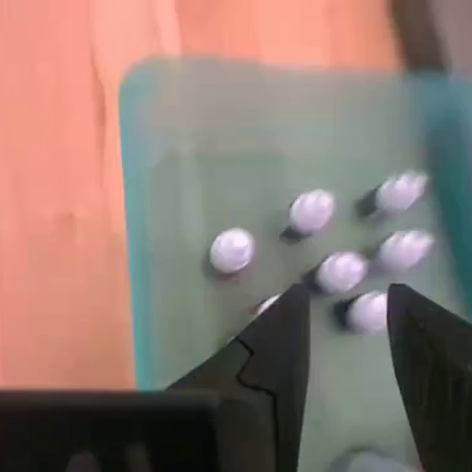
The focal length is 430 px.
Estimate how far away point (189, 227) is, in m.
0.213
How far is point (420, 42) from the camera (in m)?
0.290
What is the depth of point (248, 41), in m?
0.249
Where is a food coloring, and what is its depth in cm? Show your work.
Pixel: (338, 272)
Endpoints: (326, 257), (354, 285)
Size in pixels = √((354 - 326)² + (285 - 257)²) = 40 px
Actual size ≈ 1.8 cm
Distance = focal length · actual size / size in pixels = 430 · 1.8 / 40 = 19.4 cm
